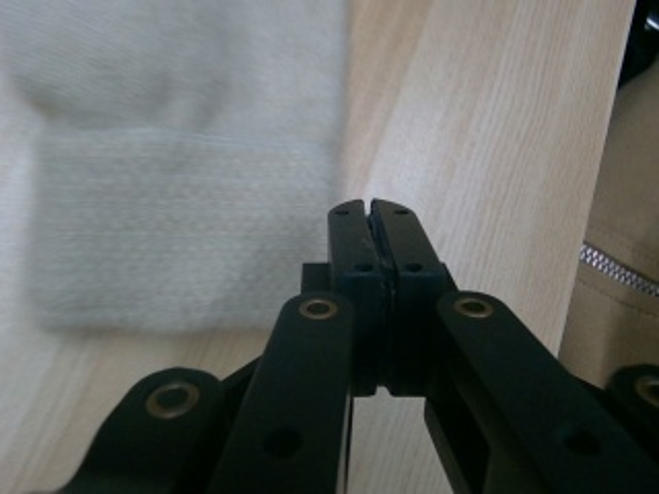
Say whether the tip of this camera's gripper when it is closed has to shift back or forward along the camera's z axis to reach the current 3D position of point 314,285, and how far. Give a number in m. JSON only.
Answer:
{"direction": "back", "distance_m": 0.017}

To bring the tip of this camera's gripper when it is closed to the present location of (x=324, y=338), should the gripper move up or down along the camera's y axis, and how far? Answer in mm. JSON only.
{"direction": "down", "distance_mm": 18}

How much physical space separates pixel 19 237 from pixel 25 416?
4.6 centimetres

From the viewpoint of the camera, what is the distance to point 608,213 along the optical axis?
0.595 feet

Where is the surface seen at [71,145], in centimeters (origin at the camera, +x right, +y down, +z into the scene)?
(-7.0, -2.8, 12.2)

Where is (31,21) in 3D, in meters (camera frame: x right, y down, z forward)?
(-0.084, -0.064, 0.127)

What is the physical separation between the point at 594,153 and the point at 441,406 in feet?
0.454

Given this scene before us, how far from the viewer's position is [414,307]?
0.079 m

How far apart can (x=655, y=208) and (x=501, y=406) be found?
0.563 feet

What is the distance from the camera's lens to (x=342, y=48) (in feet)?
0.486

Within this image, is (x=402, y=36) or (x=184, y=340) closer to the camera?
(x=184, y=340)

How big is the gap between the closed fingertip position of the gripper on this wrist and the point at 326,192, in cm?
3.3

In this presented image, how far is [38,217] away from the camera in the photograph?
0.119 meters

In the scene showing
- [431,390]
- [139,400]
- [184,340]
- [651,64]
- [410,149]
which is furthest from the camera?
[651,64]

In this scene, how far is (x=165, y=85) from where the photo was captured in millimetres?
125

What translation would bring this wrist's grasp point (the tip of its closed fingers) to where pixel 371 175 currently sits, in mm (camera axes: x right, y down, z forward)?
(7, -18, 37)

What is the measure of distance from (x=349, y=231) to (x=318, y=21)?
0.284ft

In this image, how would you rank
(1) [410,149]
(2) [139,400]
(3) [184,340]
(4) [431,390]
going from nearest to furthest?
(2) [139,400] < (4) [431,390] < (3) [184,340] < (1) [410,149]

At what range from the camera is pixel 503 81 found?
0.162 m

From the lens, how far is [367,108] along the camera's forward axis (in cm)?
14.7

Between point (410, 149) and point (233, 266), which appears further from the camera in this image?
point (410, 149)

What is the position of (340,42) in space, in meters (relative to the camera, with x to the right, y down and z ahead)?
(0.004, -0.068, 0.148)

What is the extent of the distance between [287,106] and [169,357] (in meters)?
0.082

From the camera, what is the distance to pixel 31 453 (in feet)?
0.372

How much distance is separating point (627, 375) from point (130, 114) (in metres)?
0.127

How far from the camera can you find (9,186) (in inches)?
4.72

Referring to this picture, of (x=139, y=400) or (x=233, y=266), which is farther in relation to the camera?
(x=233, y=266)
